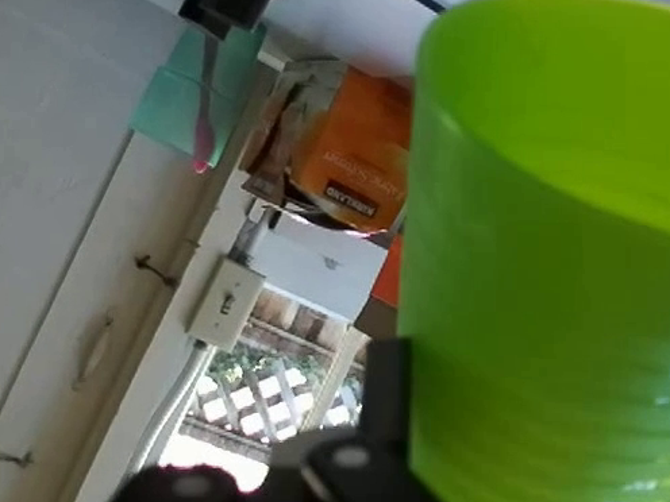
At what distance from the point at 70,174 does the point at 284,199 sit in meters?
0.519

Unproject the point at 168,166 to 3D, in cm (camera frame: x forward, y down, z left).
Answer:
(136.3, -11.3, 22.2)

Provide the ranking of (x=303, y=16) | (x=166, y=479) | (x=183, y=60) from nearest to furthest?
(x=166, y=479), (x=303, y=16), (x=183, y=60)

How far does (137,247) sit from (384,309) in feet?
1.831

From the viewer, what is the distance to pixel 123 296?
4.499ft

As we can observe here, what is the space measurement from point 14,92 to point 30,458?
486 millimetres

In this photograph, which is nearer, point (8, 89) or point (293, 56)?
point (293, 56)

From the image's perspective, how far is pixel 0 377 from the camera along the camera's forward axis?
134.6cm

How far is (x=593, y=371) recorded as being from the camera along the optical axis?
0.132m

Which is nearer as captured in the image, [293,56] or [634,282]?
[634,282]

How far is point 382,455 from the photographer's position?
121 millimetres

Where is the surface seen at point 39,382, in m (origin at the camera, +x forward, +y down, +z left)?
(1.359, 0.177, 0.392)

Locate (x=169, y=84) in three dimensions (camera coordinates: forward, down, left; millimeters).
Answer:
(937, -154, 151)

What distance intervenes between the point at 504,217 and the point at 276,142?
34.64 inches

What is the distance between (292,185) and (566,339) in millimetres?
795

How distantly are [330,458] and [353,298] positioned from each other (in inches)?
50.31

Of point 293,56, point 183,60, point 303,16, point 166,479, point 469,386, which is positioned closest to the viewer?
point 166,479

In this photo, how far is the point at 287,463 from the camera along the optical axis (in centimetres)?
12.7

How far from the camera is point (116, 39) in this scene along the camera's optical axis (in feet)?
4.366

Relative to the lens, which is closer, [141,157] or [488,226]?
[488,226]

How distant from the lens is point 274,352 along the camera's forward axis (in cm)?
270.7

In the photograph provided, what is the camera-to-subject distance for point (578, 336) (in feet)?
0.421

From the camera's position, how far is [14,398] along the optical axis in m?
1.355
